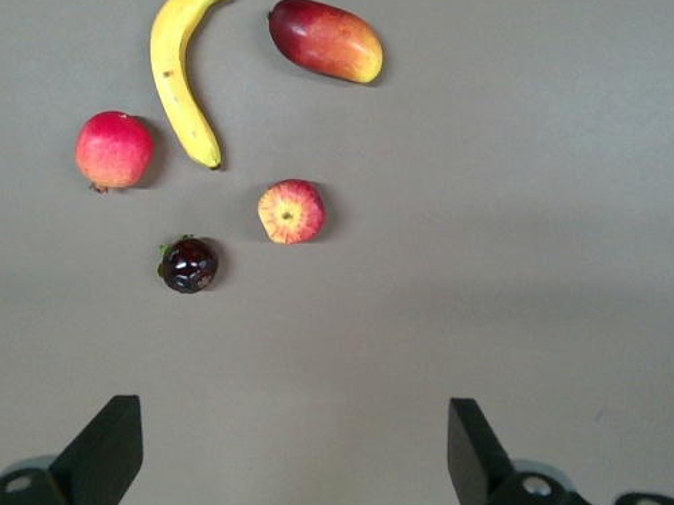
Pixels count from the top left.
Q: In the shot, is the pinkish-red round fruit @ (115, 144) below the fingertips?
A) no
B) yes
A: A
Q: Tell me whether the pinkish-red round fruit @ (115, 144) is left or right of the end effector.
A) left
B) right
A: A
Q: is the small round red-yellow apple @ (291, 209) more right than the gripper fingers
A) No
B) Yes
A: A
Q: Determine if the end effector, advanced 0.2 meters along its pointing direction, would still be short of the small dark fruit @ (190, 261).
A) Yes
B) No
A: A
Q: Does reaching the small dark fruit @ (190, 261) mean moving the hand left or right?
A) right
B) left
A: B
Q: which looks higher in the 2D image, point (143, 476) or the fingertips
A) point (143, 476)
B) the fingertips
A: B
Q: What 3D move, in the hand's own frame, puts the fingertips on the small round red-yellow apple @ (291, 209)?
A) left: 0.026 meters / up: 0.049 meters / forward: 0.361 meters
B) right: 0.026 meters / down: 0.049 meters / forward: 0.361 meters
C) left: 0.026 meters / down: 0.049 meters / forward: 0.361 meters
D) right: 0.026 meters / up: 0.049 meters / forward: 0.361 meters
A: A
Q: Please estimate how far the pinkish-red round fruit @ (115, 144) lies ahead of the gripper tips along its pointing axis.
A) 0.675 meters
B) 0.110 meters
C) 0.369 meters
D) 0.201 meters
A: C
